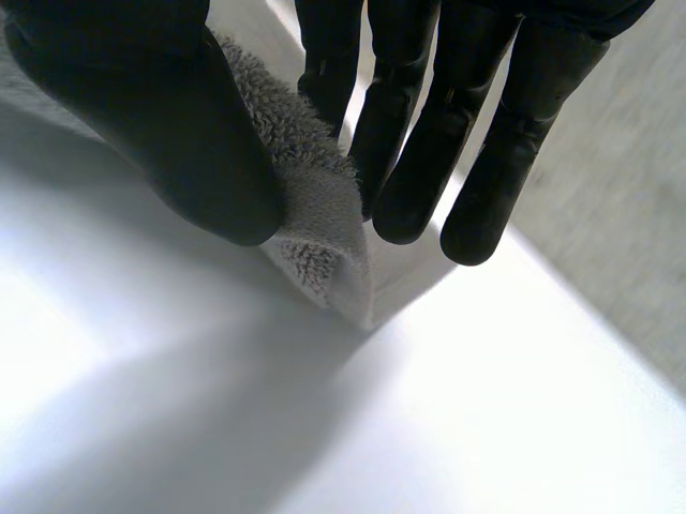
1. Tell me how far into the scene pixel <503, 272> sits, measured from the camera. No need to be exact.
0.50 metres
2. Quick sanity check: pixel <632, 41> more than 0.7 metres out from the camera? (yes/no)
No
3. Less than 1 metre from the camera: is that where pixel <680, 327> is? (yes/no)
Yes
4. At what distance from the camera does pixel <545, 248> appear? No need to be exact.
0.58 metres
5. Pixel <638, 92>: more than 1 metre from the lens or not? (yes/no)
No
6. Checking: how far is pixel <611, 244> from my camera right now? No need to be exact.
0.53 metres
7. In the actual world, pixel <632, 41> is how far from pixel <611, 244>? No need to be exact.
0.24 metres
8. Estimate depth: pixel <643, 32>. No need to be exact.
0.48 metres
